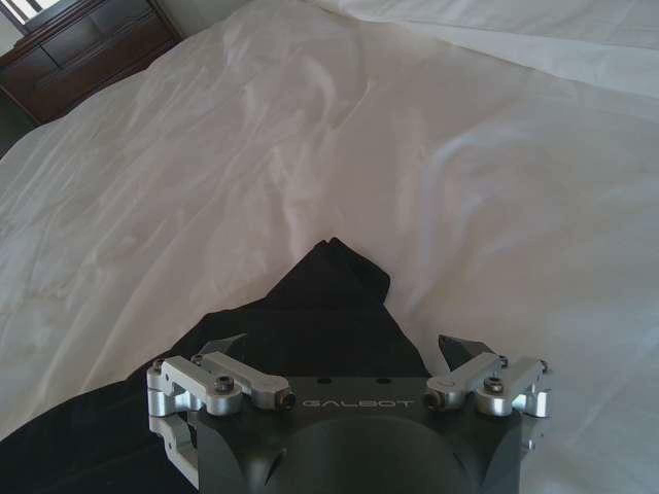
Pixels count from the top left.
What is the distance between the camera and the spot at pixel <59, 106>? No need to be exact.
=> Roughly 103 inches from the viewpoint.
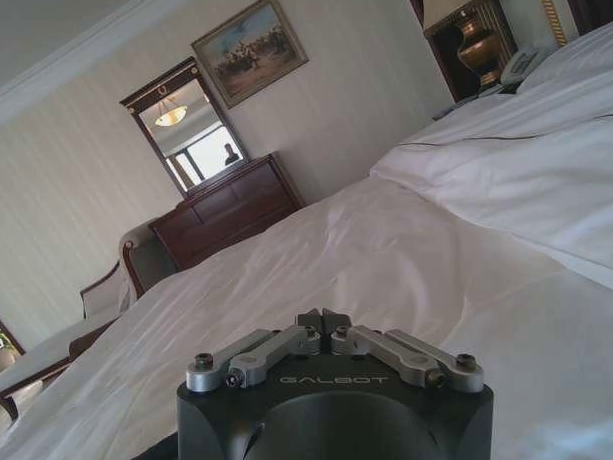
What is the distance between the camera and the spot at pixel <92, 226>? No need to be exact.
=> Roughly 138 inches from the viewpoint.
